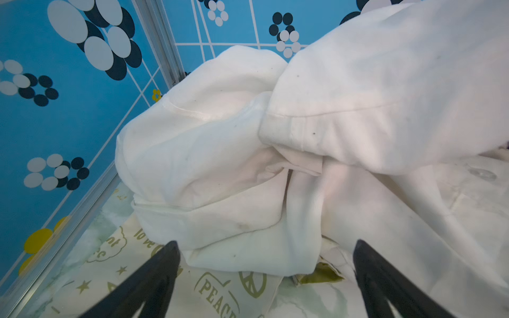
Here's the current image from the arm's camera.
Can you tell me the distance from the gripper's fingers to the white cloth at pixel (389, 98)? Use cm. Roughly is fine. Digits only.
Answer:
10
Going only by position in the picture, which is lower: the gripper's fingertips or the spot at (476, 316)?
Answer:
the spot at (476, 316)
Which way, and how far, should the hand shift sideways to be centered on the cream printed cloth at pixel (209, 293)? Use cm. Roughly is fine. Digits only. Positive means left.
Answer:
5
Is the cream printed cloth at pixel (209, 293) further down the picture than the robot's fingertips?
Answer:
yes
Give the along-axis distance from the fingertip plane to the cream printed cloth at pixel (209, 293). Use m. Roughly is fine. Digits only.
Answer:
0.03
